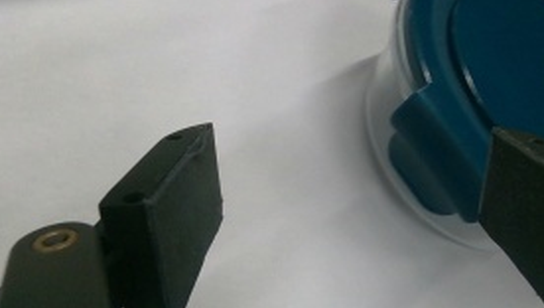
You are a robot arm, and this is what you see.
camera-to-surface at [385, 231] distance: 7.7 in.
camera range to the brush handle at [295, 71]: No brush handle in this image.
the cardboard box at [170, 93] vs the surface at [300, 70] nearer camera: Cardboard box not visible.
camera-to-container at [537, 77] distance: 6.8 in.
